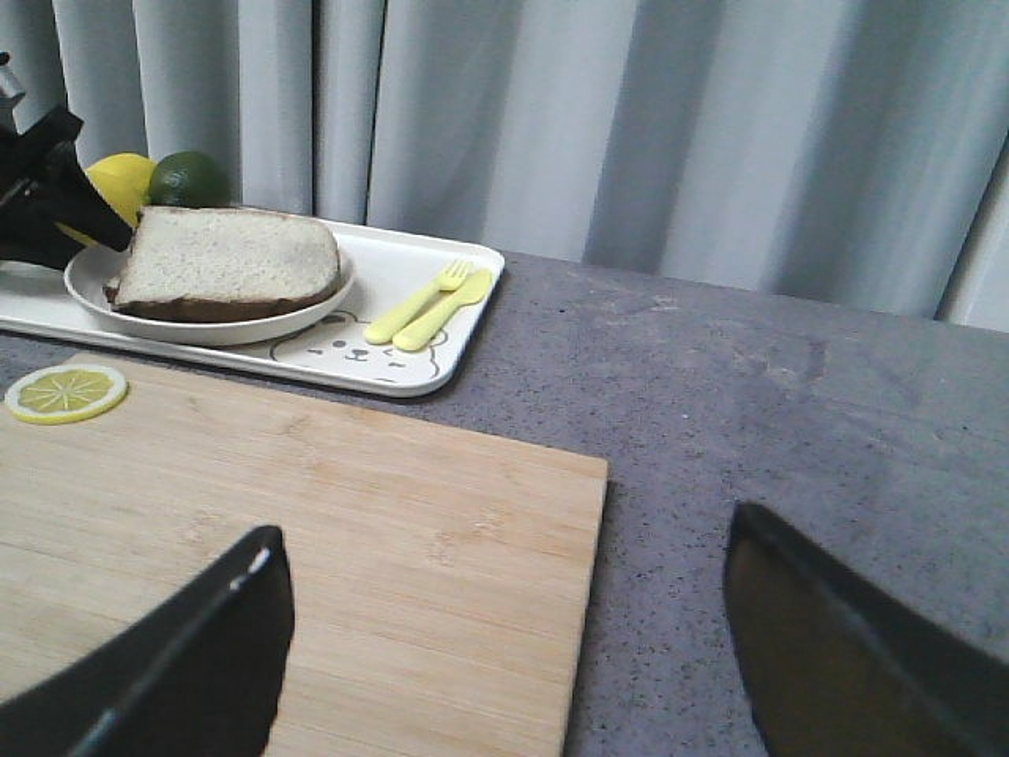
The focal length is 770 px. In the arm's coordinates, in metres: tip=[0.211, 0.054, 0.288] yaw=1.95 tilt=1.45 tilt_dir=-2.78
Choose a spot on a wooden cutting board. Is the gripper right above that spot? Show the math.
Wooden cutting board: at (443, 543)
Going straight down, the gripper lands: below the picture
Gap right in the picture ≈ -0.020 m
Gap up in the picture ≈ 0.190 m
Picture right, in the arm's axes = (cos(yaw), sin(yaw)) = (cos(1.95), sin(1.95)) = (-0.370, 0.929)
Picture up, in the arm's axes = (-sin(yaw), cos(yaw)) = (-0.929, -0.370)
Move = gap right × picture right + gap up × picture up = -0.020 × (-0.370, 0.929) + 0.190 × (-0.929, -0.370) = (-0.169, -0.089) m
New position = tip + move = (0.211, 0.054) + (-0.169, -0.089) = (0.042, -0.035) m
Length of the move = √((-0.169)² + (-0.089)²) = 0.191 m
Lined up (within 0.02 m)? 0.191 ≥ 0.02, so no
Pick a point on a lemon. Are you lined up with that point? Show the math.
Lemon: at (54, 395)
Going straight down, the gripper lands: below the picture
Gap right in the picture ≈ -0.236 m
Gap up in the picture ≈ 0.278 m
Picture right, in the arm's axes = (cos(yaw), sin(yaw)) = (cos(1.95), sin(1.95)) = (-0.370, 0.929)
Picture up, in the arm's axes = (-sin(yaw), cos(yaw)) = (-0.929, -0.370)
Move = gap right × picture right + gap up × picture up = -0.236 × (-0.370, 0.929) + 0.278 × (-0.929, -0.370) = (-0.171, -0.322) m
New position = tip + move = (0.211, 0.054) + (-0.171, -0.322) = (0.040, -0.268) m
Length of the move = √((-0.171)² + (-0.322)²) = 0.365 m
Lined up (within 0.02 m)? 0.365 ≥ 0.02, so no
